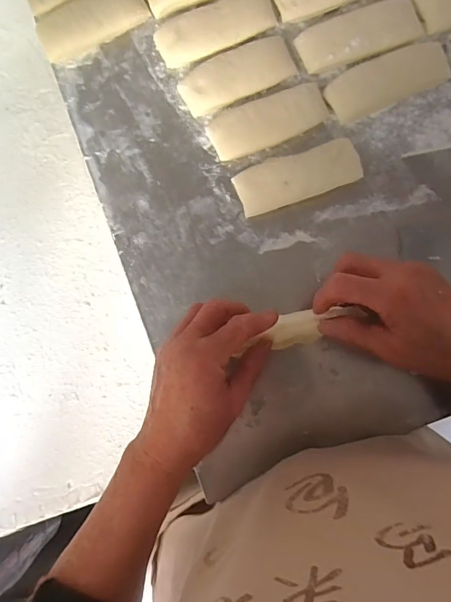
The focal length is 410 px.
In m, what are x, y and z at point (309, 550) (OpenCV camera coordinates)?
(0.050, 0.150, 0.244)

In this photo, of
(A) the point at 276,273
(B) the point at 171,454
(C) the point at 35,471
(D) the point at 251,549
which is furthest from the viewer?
(C) the point at 35,471

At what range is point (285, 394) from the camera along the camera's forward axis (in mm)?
413

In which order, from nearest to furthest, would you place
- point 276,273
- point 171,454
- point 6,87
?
1. point 171,454
2. point 276,273
3. point 6,87

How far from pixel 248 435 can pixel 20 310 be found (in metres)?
0.42

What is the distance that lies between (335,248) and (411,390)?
0.527ft

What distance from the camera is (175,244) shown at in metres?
0.43

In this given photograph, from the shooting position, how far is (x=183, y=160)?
0.43m

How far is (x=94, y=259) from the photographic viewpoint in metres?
0.61

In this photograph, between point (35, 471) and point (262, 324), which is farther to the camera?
point (35, 471)

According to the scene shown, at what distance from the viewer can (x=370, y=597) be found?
0.660 feet

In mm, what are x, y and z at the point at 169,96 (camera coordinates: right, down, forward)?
(-61, -223, 442)

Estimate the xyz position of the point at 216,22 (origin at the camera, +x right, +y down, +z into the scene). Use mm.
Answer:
(-10, -293, 428)

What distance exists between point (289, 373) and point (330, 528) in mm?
174

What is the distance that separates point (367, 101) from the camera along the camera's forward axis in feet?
1.37

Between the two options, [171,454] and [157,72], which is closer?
[171,454]

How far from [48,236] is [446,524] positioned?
608mm

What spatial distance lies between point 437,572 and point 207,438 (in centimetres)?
17.1

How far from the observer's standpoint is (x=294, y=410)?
40.9cm

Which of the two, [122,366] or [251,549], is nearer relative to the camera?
[251,549]

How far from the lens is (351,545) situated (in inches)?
9.28

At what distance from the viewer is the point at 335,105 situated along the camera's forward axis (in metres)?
0.42

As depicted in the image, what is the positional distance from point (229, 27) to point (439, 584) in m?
0.49
